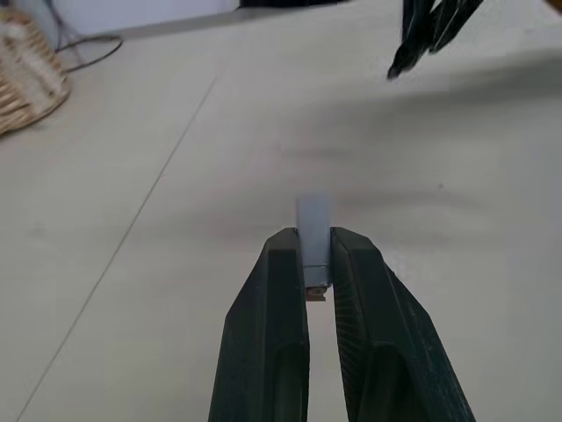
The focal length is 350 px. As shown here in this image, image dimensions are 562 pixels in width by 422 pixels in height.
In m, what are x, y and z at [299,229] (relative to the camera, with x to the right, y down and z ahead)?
(0.005, 0.005, 0.094)

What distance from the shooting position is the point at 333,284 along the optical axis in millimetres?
90

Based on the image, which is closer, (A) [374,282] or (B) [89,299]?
(A) [374,282]

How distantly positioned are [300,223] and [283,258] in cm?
1.9

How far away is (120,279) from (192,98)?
246mm

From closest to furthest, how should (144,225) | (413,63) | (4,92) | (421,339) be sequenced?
(421,339)
(413,63)
(144,225)
(4,92)

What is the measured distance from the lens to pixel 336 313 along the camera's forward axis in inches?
3.32

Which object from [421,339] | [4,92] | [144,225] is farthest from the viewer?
[4,92]

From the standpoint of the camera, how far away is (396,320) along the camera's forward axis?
63 millimetres

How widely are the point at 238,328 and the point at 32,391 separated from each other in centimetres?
18.9

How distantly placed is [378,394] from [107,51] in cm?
69.4

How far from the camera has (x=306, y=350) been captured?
0.199 feet

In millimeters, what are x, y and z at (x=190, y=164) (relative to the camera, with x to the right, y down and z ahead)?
(-78, -41, 301)

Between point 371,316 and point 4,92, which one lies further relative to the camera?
point 4,92

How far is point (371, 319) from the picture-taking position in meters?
0.063

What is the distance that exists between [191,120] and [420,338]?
0.341 m

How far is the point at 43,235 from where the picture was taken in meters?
0.278

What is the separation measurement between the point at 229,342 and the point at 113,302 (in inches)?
7.13

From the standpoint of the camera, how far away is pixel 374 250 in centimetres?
7.9

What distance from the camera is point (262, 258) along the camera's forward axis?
0.258 ft

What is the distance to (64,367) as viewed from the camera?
0.189 m

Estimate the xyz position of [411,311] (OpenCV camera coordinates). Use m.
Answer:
(0.025, 0.019, 0.066)

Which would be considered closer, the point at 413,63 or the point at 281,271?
the point at 281,271
